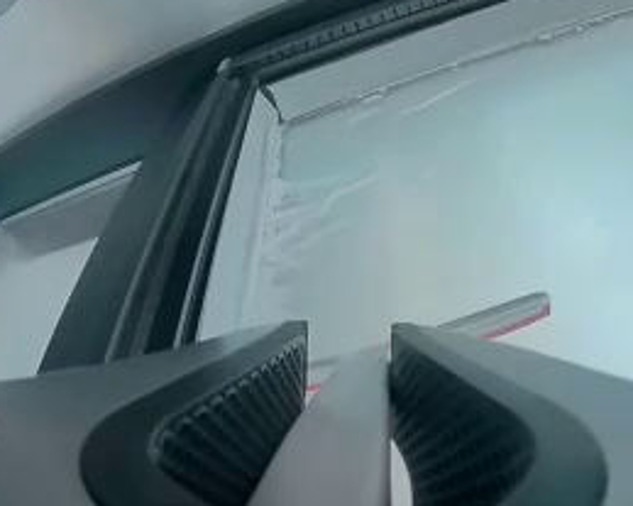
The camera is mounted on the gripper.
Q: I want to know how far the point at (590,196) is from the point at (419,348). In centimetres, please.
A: approx. 19.9 cm
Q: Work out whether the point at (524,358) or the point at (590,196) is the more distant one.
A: the point at (590,196)
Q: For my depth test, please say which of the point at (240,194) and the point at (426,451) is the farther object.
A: the point at (240,194)
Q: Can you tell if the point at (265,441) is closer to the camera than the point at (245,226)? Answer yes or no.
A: yes
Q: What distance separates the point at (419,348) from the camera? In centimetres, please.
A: approx. 9.5 cm
